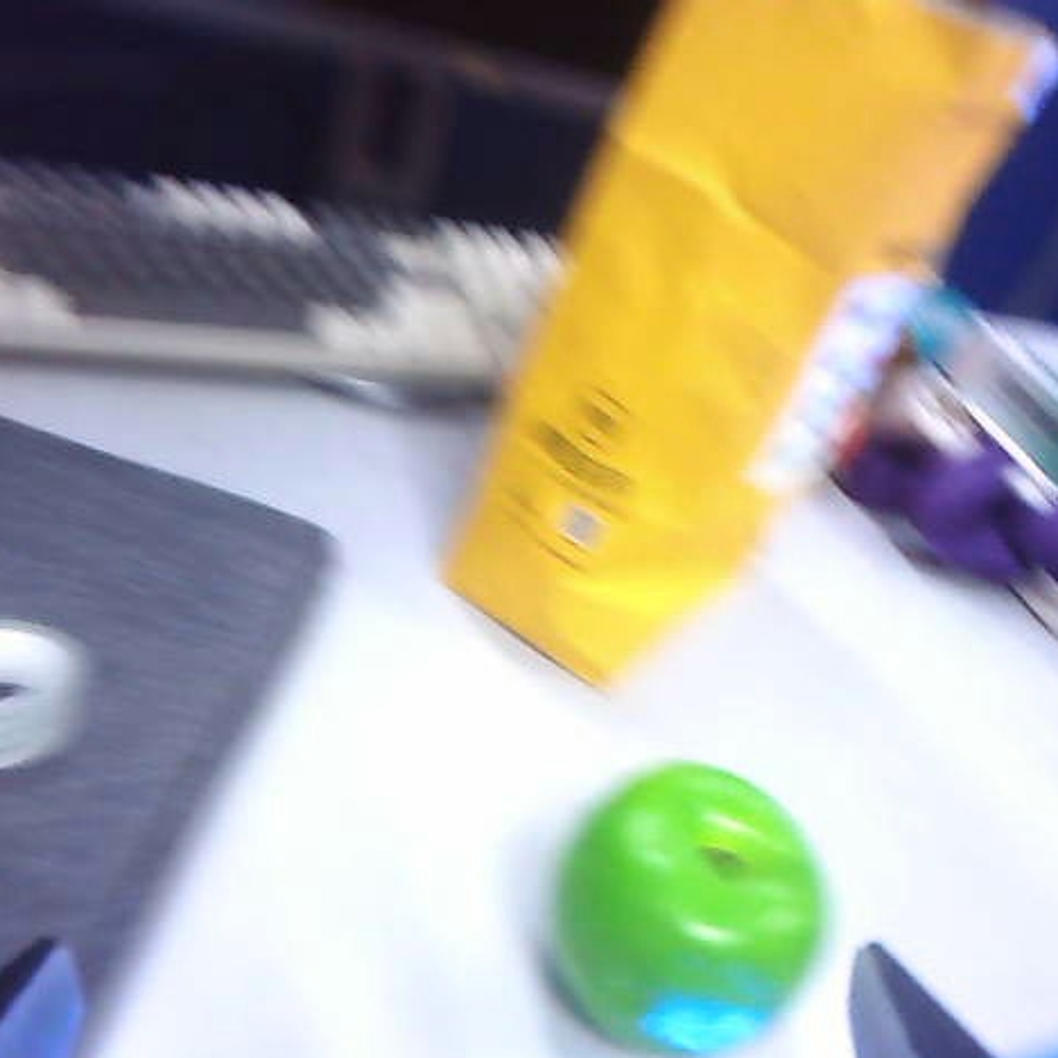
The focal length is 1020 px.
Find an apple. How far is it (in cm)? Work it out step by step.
Position in the image: (690, 887)
Edge pixels: (609, 1033), (763, 791)
Span in pixels = sqrt((763 - 609)**2 + (1033 - 791)**2) = 287 px
Physical span ~ 8.0 cm
Depth = focal length * physical span / span in pixels = 1020 * 8.0 / 287 = 28.4 cm
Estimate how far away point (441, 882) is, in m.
0.332
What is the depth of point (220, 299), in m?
0.522
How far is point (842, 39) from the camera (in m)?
0.303
